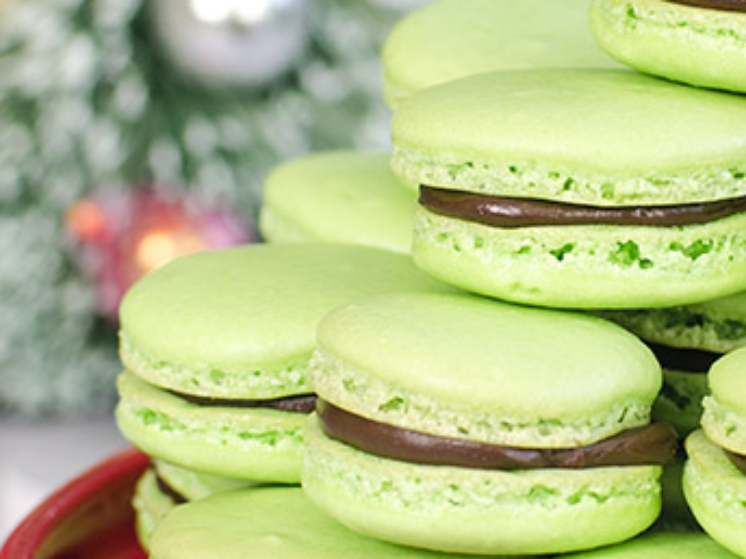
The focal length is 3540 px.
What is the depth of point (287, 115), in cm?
60.1
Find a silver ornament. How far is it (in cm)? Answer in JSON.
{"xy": [233, 16], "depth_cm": 58.0}
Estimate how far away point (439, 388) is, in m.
0.358
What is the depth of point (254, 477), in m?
0.392
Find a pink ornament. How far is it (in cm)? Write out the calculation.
Location: (144, 235)
Opposite edges: (76, 252), (237, 215)
Size in the image = sqrt((237 - 76)^2 + (252 - 215)^2) = 165 px
Real size: about 2.8 cm
Distance from the camera = focal length * real size / size in the image = 3540 * 2.8 / 165 = 60.1 cm
